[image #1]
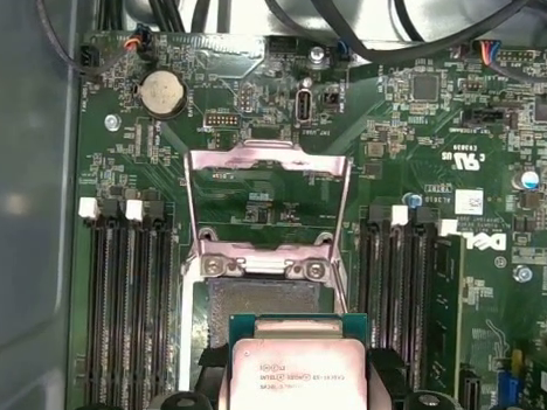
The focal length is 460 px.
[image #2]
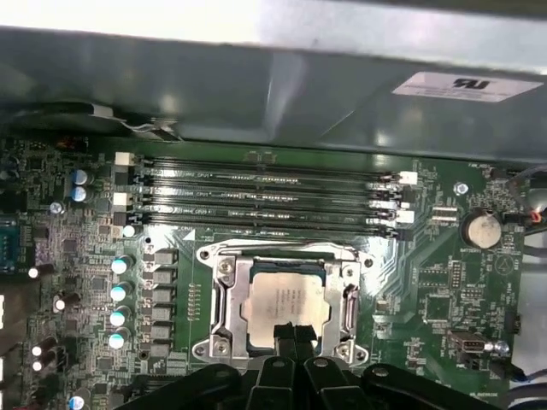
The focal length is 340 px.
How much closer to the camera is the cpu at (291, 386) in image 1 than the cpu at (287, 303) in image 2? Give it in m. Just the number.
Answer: 0.049
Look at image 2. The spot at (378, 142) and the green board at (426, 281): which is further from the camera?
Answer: green board at (426, 281)
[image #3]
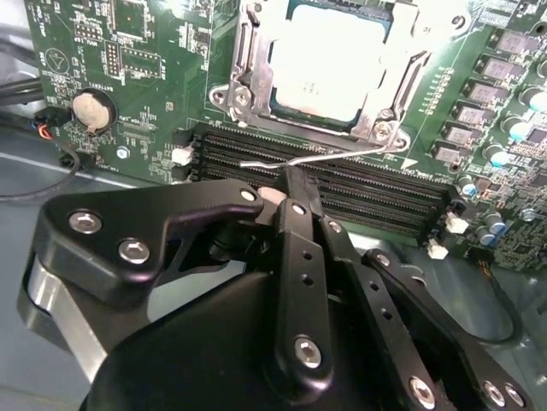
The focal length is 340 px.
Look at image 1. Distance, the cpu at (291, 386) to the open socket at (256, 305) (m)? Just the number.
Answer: 0.076
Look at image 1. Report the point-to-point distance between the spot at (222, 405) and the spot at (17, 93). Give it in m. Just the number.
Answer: 0.132
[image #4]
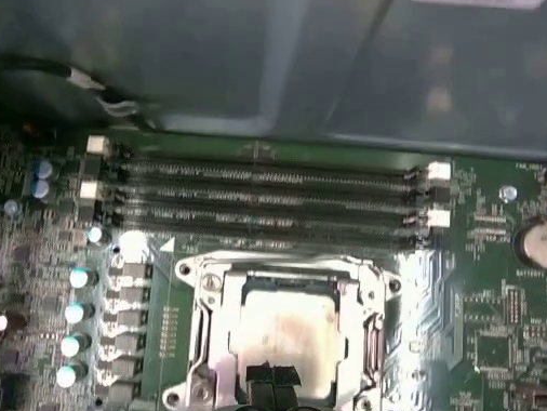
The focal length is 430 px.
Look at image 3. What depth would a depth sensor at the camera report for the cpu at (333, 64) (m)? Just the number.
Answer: 0.148
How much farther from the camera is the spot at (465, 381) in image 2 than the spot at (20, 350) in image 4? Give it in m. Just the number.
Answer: 0.028
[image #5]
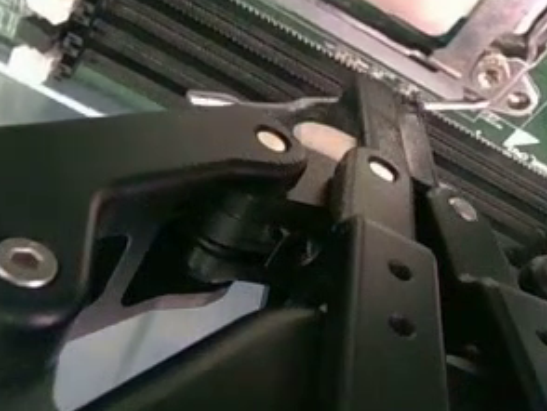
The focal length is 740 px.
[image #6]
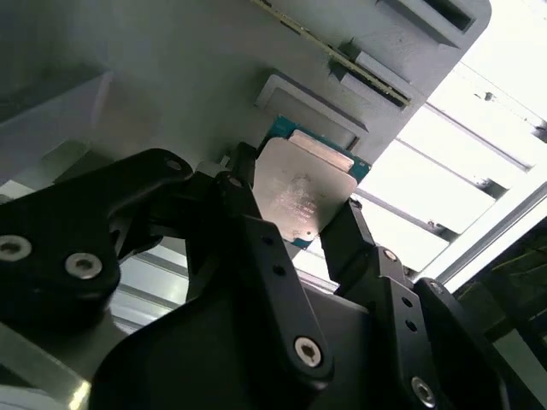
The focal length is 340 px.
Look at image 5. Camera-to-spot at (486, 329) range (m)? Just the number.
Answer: 0.096
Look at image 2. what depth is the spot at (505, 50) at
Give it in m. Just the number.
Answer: 0.068
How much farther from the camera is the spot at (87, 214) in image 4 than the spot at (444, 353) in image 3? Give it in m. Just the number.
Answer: 0.087
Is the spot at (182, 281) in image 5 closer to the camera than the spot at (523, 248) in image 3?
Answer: yes
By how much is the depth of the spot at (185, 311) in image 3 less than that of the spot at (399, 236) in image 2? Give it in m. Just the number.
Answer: 0.115
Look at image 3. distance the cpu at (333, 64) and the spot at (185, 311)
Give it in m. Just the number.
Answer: 0.124
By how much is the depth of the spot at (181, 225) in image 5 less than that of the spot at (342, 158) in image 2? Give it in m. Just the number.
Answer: 0.088
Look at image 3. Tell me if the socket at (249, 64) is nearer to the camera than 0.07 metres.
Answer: no
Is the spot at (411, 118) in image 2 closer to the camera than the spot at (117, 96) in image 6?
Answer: yes
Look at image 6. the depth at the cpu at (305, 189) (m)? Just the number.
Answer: 0.141
